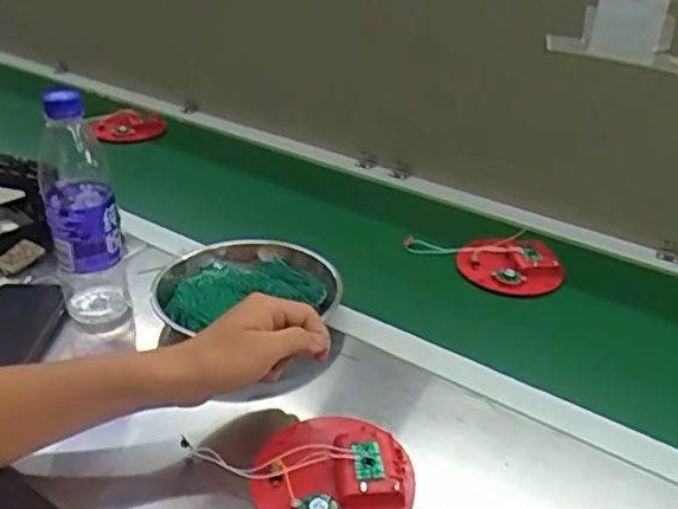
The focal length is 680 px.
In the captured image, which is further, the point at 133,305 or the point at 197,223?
the point at 197,223

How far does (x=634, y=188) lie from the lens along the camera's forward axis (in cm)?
120.9

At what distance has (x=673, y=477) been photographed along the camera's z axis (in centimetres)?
54.4

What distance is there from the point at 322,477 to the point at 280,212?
2.040 ft

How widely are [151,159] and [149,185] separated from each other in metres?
0.045

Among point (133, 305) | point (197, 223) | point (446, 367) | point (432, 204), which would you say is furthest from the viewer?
point (197, 223)

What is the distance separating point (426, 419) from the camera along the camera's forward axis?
0.589 meters

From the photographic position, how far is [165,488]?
519mm

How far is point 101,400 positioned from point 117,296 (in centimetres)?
22.6

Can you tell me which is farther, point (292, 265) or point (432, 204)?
point (432, 204)

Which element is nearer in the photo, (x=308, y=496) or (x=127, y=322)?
(x=308, y=496)

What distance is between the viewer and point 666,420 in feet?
2.547

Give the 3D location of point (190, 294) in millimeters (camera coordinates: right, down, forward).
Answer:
(-158, 42, 717)

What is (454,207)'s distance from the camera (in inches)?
38.83

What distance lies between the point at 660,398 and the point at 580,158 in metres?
0.498

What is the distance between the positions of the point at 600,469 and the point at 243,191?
72.6 cm

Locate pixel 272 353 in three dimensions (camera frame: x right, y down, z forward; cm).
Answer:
(-5.1, 7.5, 51.1)

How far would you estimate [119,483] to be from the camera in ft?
1.711

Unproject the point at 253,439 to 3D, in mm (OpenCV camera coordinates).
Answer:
(-70, 150, 548)

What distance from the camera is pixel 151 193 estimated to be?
3.787 feet

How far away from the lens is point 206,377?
504 mm

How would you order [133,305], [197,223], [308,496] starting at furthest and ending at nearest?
[197,223], [133,305], [308,496]

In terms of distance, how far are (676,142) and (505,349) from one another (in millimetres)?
488
